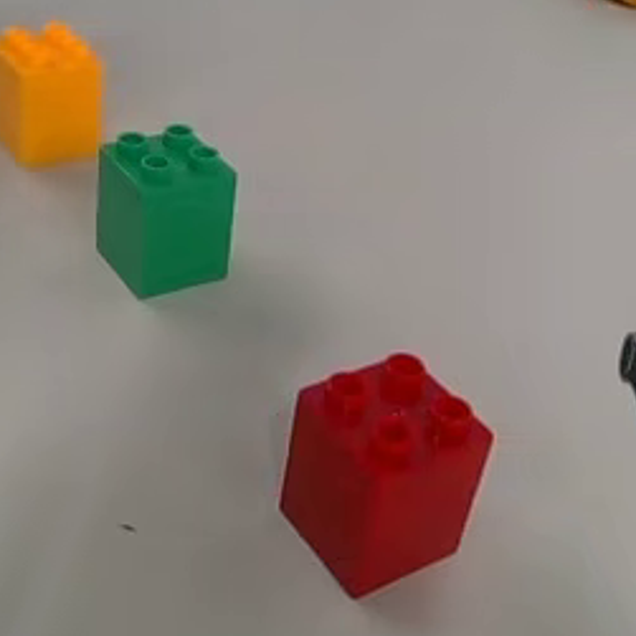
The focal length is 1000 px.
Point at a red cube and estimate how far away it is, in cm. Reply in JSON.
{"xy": [391, 452], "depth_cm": 20.7}
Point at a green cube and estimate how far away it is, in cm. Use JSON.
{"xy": [165, 216], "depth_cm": 29.6}
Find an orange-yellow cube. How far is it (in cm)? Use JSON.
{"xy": [46, 77], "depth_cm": 35.0}
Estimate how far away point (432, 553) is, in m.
0.232
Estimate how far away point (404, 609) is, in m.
0.225
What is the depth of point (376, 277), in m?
0.335
